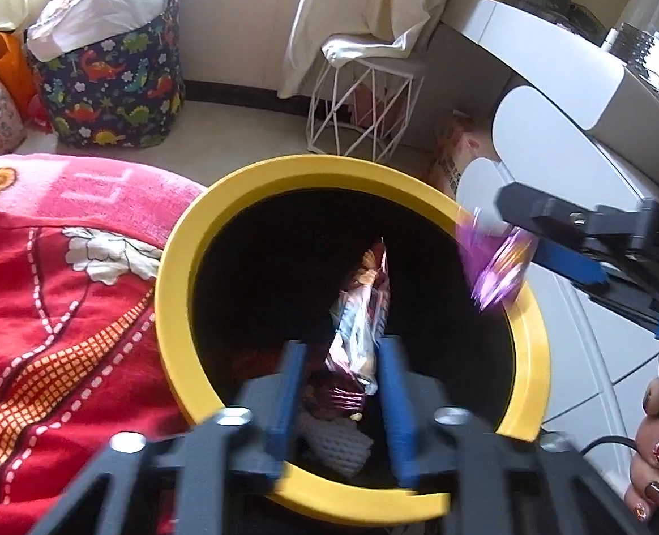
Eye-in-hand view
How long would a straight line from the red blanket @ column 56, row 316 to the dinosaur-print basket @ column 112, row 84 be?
96.5 centimetres
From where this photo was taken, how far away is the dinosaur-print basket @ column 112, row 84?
77.9 centimetres
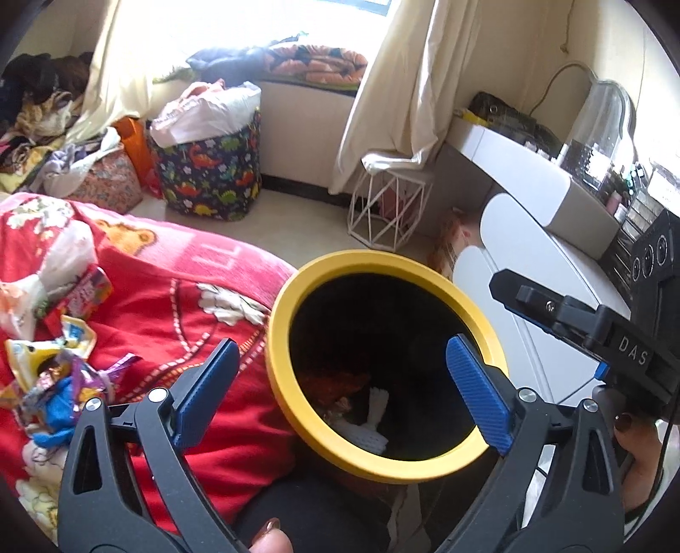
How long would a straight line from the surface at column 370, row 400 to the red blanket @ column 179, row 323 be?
32.2 centimetres
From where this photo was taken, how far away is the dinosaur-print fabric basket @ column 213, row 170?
94.3 centimetres
